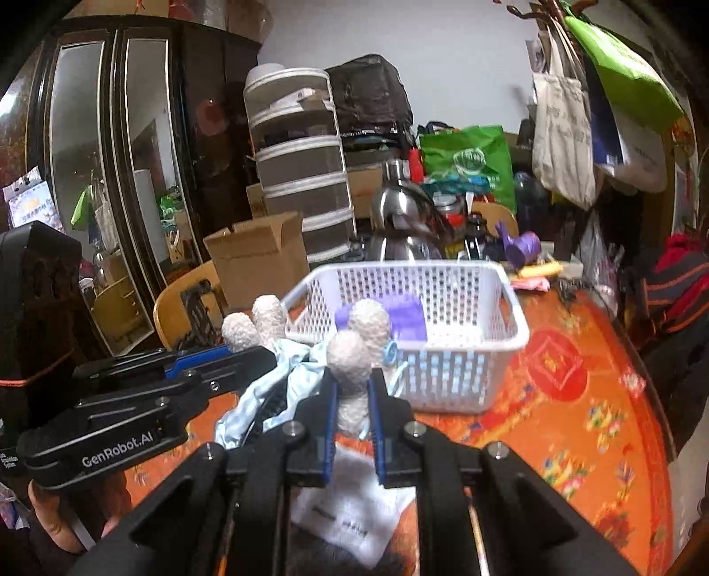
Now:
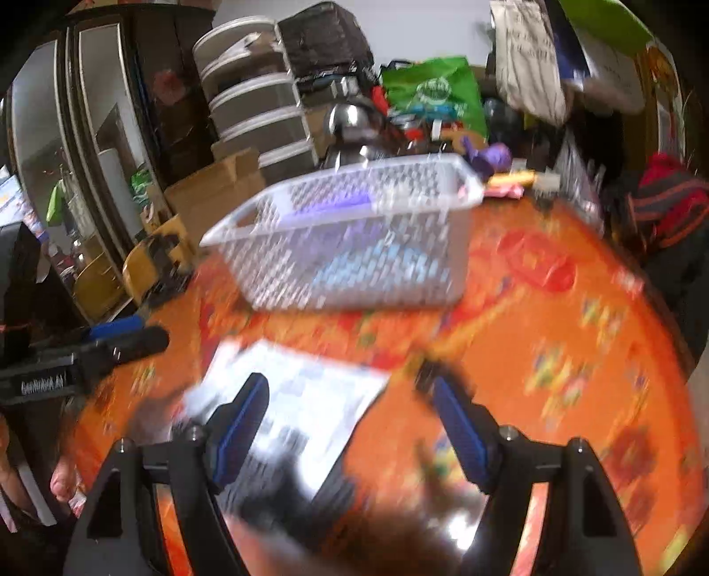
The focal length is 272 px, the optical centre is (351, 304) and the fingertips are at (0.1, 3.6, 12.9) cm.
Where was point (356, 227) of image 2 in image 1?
[416, 357]
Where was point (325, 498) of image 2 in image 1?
[380, 570]
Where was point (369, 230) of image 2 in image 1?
[428, 359]
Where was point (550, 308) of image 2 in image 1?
[563, 413]
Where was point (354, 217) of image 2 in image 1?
[414, 347]
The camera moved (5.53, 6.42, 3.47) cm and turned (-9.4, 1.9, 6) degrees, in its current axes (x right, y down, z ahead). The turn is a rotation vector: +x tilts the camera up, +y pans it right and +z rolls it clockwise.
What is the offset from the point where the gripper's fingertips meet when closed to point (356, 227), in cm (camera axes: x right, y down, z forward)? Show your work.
Match in image 1: (416, 357)
Lens distortion: small
With the camera's turn undone = (416, 357) rotated by (9.4, -1.9, -6) degrees = (408, 305)
Disparity in y = 305 − 227 = 78 px
Pixels from centre = 305 − 304 = 1 px
Depth = (focal length × move down − pixels from centre × move ahead) ÷ disparity = (272 × 6.42 − 1 × 3.47) ÷ 78 = (1746.24 − 3.47) ÷ 78 = 1742.77 ÷ 78 = 22.3 cm
Right of the camera ≈ 0.4 cm
Down from the camera ≈ -6.5 cm
From the fingertips = (right, down, depth) − fingertips = (0.4, -6.5, 22.3) − (0.1, 3.6, 12.9) = (0.3, -10.1, 9.4) cm
Would closing now pinch that exact spot? no
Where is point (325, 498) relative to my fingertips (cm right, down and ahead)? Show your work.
Match in image 1: (380, 570)
Lens distortion: too large to triangulate
Depth ≈ 13.6 cm
Right of the camera ≈ -1.6 cm
Down from the camera ≈ 11.9 cm
From the fingertips = (right, down, depth) − fingertips = (-1.6, 11.9, 13.6) − (0.1, 3.6, 12.9) = (-1.7, 8.3, 0.7) cm
Would closing now pinch that exact spot? no
